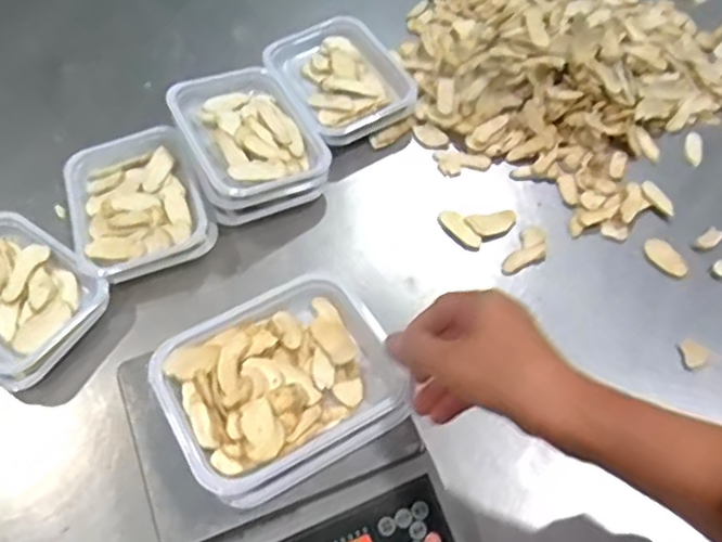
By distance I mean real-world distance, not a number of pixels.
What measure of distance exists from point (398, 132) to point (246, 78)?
0.161 m

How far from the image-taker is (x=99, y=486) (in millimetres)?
554

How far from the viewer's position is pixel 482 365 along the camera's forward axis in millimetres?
383

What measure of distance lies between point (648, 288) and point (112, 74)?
593 millimetres

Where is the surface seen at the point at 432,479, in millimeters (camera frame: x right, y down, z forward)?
(49, 144, 482)

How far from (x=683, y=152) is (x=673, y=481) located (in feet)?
1.501

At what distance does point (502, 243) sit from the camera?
2.144ft

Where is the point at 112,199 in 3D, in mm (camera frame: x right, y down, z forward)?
(-230, -66, 644)

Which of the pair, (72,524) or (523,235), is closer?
(72,524)

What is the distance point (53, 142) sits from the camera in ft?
2.380

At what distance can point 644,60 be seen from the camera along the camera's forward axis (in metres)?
0.718

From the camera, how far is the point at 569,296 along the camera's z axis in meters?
0.626

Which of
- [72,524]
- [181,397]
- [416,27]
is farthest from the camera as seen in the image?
[416,27]

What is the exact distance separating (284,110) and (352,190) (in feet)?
0.347

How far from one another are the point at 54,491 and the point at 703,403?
20.91 inches

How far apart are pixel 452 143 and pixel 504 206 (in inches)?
3.54

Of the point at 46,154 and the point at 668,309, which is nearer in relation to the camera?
the point at 668,309

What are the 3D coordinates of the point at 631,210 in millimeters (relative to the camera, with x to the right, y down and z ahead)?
(257, -57, 663)

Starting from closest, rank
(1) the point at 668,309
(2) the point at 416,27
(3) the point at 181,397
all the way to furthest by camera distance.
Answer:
(3) the point at 181,397
(1) the point at 668,309
(2) the point at 416,27

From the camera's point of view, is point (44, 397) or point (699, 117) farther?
point (699, 117)

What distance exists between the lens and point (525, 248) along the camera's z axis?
25.64 inches

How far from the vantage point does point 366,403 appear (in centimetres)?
46.5

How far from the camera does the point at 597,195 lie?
0.677m
